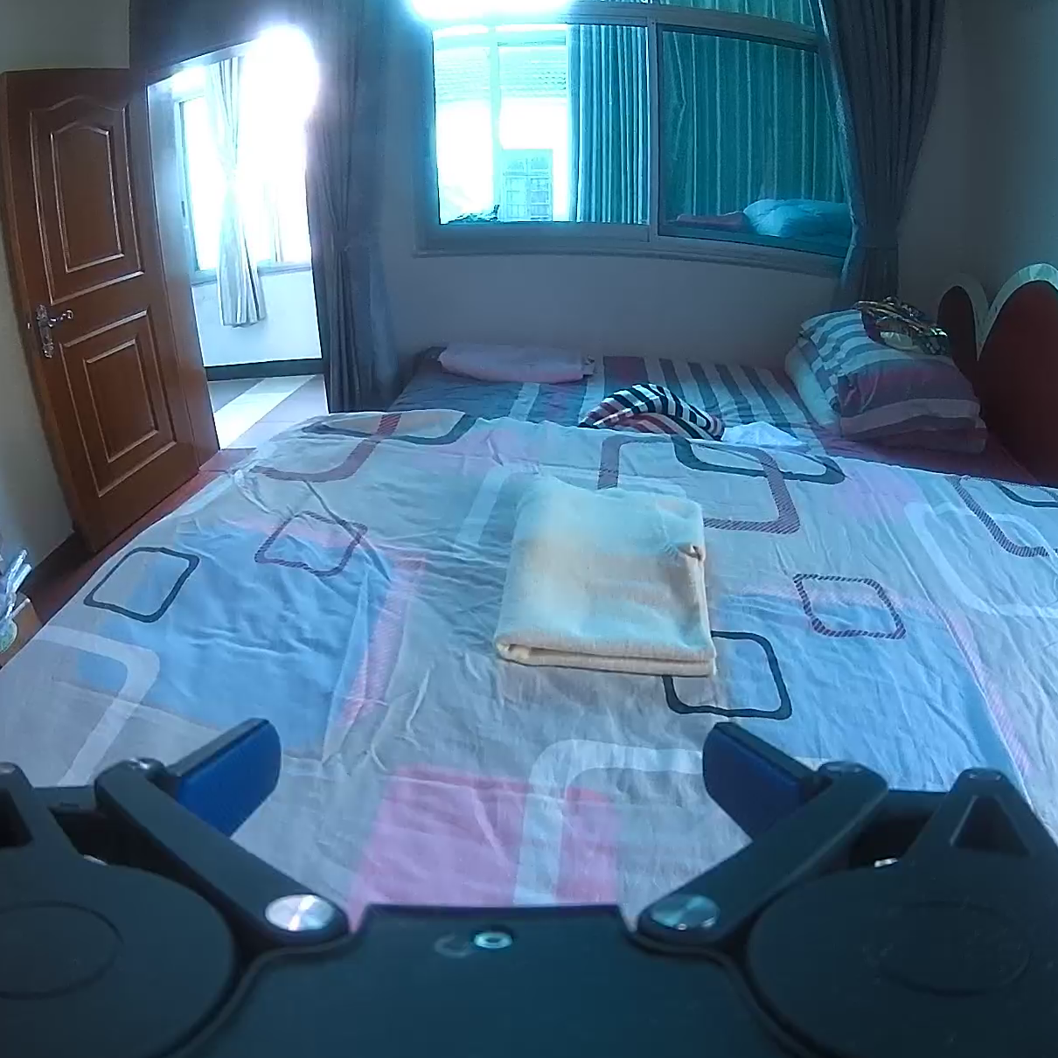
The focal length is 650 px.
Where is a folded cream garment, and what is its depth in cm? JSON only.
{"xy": [609, 583], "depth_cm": 58.7}
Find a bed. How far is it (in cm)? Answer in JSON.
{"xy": [302, 644], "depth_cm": 54.4}
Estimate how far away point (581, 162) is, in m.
2.59
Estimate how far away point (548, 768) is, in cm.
43.8
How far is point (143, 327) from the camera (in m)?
2.29
